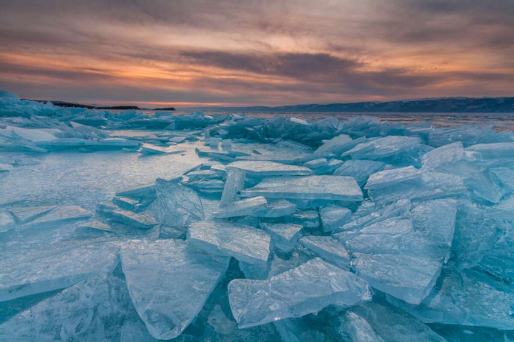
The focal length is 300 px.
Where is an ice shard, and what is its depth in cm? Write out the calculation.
Position in the image: (295, 293)
Endpoints: (230, 304), (364, 281)
Apparent size = √((364 − 230)² + (304 − 281)²) = 136 px
Actual size ≈ 78.0 cm
Depth = focal length × actual size / apparent size = 300 × 78.0 / 136 = 172.1 cm
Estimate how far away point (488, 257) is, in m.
2.171
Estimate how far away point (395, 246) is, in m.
2.222
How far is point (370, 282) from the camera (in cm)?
191.5
